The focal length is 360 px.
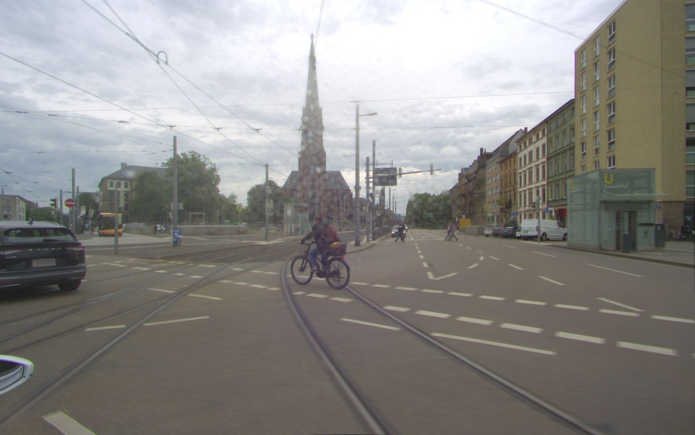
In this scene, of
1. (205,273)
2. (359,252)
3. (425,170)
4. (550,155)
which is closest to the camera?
(205,273)

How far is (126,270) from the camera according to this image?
11.8 metres

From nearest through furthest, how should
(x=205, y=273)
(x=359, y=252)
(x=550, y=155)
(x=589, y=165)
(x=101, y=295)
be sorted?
(x=101, y=295), (x=205, y=273), (x=359, y=252), (x=589, y=165), (x=550, y=155)

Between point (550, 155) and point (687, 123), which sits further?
point (550, 155)

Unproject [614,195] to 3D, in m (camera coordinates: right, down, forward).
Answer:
(13.50, -1.38, 18.00)

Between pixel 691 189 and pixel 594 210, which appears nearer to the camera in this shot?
pixel 594 210

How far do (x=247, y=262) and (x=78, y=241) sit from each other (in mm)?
6837

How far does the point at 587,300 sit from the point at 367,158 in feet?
81.0

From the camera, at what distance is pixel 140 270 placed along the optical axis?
1180 cm

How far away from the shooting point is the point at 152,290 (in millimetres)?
8212

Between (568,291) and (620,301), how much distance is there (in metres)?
1.05

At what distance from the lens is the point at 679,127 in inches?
1177

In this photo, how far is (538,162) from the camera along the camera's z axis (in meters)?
58.2

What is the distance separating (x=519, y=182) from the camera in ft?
222

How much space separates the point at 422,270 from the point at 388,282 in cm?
272

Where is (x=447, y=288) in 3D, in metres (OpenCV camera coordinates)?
(2.30, 1.43, 8.24)

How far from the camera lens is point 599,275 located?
34.4 ft

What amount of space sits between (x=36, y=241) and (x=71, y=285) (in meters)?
1.87

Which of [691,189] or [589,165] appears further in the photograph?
[589,165]

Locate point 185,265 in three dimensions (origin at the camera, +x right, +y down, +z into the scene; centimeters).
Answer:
(-612, 149, 1339)

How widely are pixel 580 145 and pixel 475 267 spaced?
41561mm

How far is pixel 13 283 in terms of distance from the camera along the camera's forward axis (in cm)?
675

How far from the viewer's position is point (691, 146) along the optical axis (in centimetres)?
3294
